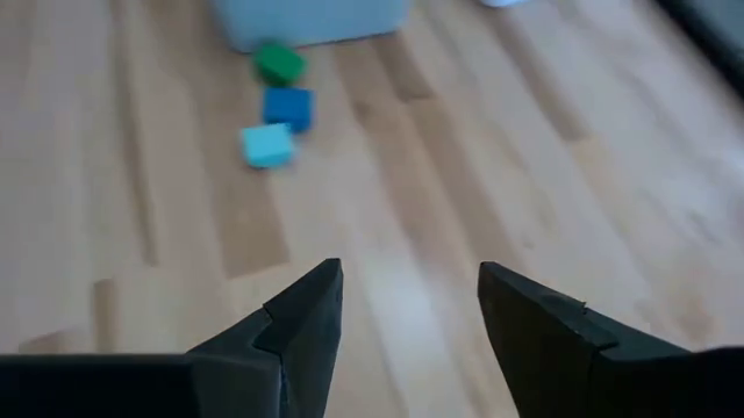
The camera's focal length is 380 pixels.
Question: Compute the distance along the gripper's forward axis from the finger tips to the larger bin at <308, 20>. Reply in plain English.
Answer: The larger bin at <308, 20> is 27.7 centimeters ahead.

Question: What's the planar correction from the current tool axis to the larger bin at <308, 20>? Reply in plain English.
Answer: Go 7.2 centimeters to the left and 9.7 centimeters up.

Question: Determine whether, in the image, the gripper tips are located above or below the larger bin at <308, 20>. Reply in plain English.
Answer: The gripper tips appear below the larger bin at <308, 20> in the image.

